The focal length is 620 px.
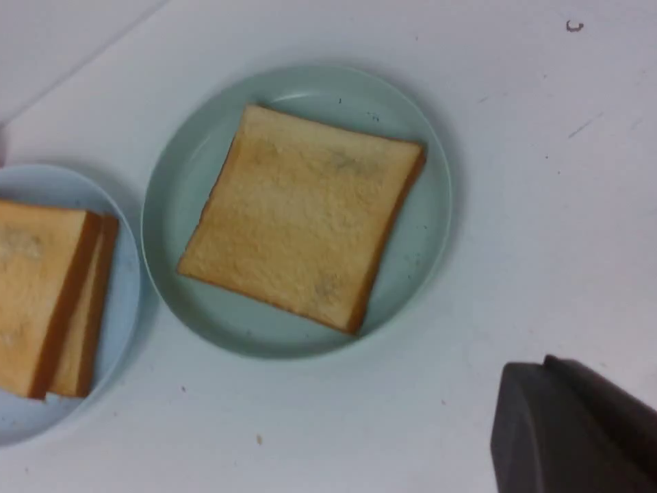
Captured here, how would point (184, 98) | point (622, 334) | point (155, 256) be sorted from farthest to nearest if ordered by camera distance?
point (184, 98)
point (155, 256)
point (622, 334)

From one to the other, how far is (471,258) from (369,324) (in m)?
0.068

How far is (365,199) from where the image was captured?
1.151 ft

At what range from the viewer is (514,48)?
0.382 metres

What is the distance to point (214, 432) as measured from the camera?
35.3 centimetres

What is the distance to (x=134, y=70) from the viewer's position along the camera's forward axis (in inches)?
17.22

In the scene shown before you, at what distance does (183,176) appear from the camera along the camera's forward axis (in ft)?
1.303

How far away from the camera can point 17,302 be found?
35.9 centimetres

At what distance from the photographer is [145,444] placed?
1.175ft

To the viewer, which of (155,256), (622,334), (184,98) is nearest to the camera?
(622,334)

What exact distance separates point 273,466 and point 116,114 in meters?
0.261

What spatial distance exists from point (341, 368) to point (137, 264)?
0.139 metres

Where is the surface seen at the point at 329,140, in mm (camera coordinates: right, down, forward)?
(1, -63, 367)

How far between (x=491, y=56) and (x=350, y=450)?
0.811 ft

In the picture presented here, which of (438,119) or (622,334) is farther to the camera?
(438,119)

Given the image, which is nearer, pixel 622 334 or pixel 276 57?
pixel 622 334

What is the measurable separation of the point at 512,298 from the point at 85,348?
24.8 cm

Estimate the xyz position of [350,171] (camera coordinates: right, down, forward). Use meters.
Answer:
(0.013, -0.043, 0.358)

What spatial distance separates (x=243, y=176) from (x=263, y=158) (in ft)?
0.053

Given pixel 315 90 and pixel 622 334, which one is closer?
pixel 622 334

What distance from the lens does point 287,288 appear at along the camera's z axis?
348 mm

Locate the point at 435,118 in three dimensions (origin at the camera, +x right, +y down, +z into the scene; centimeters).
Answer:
(6.5, -7.8, 38.0)

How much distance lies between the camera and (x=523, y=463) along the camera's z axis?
0.099 metres
